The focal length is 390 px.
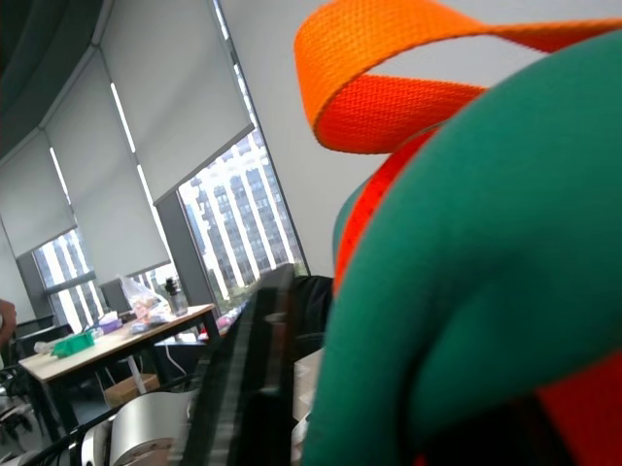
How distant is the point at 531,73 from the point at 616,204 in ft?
0.07

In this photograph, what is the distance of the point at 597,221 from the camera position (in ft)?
0.15

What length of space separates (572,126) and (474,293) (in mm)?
26

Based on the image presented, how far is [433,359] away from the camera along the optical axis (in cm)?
5.7

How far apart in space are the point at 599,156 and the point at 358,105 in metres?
0.05

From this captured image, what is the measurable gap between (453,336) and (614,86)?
4.0 centimetres

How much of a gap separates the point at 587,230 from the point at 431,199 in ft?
0.06

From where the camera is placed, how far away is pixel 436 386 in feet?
0.19

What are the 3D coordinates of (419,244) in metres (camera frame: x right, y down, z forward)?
(0.015, 0.002, 0.052)

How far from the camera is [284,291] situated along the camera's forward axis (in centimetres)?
8.2

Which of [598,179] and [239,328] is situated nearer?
[598,179]

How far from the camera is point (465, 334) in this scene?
55mm

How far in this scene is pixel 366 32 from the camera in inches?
2.93

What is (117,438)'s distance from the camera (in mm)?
282

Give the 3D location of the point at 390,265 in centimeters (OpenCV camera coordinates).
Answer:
(1.2, 0.5, 5.3)

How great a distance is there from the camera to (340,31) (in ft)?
0.25

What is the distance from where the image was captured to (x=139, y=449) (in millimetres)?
274

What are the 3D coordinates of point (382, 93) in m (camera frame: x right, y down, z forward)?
(0.017, -0.032, 0.087)
